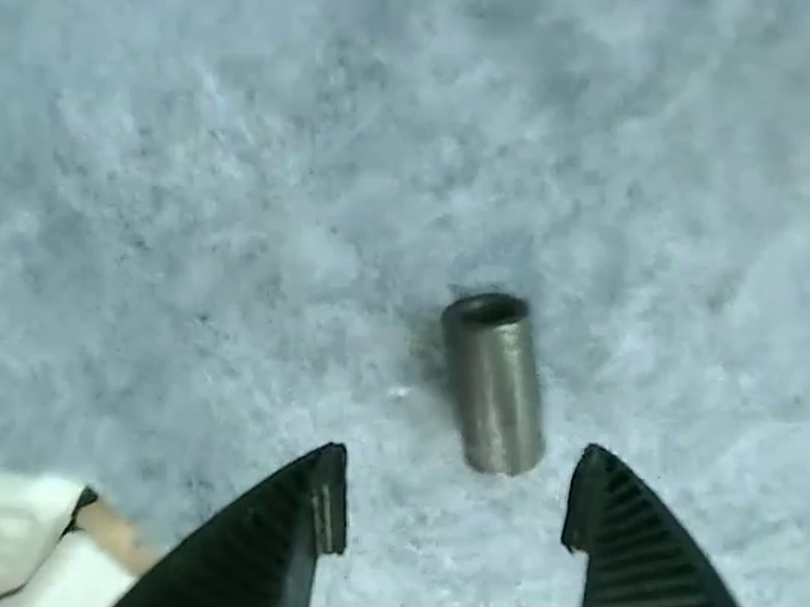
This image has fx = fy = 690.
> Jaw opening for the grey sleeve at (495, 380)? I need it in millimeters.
Around 18 millimeters, I'd say.
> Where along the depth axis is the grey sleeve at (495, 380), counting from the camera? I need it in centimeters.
Looks like 13.5 centimeters.
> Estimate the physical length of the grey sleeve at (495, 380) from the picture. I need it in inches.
My estimate is 1.5 inches.
